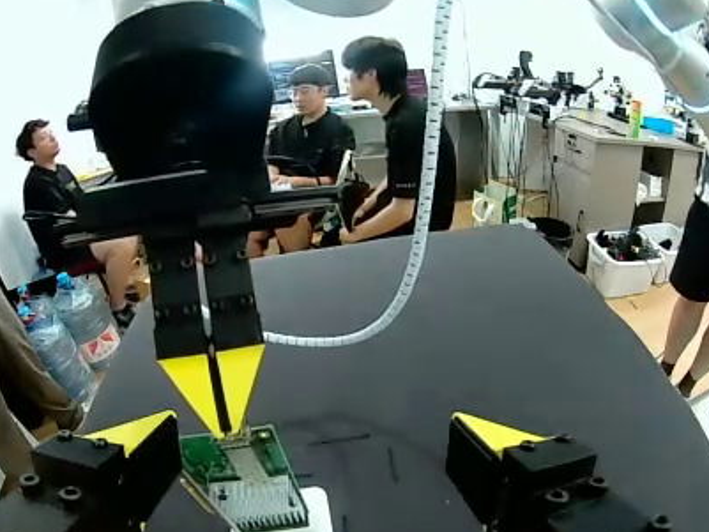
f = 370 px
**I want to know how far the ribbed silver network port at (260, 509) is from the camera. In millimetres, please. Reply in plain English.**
In this image, the depth of the ribbed silver network port at (260, 509) is roughly 206 mm.

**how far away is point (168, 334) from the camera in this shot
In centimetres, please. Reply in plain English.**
Seen from the camera, point (168, 334) lies at a depth of 13.5 cm.

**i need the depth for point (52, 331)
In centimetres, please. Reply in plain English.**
From the lens, point (52, 331) is about 120.2 cm away.

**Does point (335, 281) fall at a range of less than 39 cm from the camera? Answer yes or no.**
no

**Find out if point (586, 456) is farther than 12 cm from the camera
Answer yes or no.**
no

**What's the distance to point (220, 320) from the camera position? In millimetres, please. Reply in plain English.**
The camera sees point (220, 320) at a depth of 145 mm.

